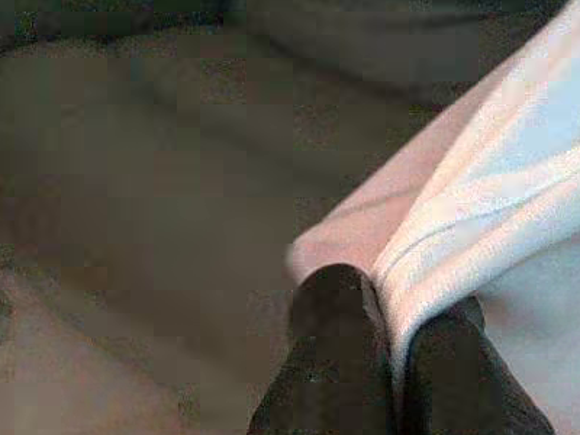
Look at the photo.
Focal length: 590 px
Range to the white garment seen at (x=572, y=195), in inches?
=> ~3.3 inches
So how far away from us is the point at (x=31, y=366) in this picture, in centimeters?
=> ~92.3 centimeters
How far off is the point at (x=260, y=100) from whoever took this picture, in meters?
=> ~0.821 meters
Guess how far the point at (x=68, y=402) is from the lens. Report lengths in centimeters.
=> ~88.4 centimeters
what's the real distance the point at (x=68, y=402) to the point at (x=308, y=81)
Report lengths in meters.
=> ~0.598 meters
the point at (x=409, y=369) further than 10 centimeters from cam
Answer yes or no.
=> no
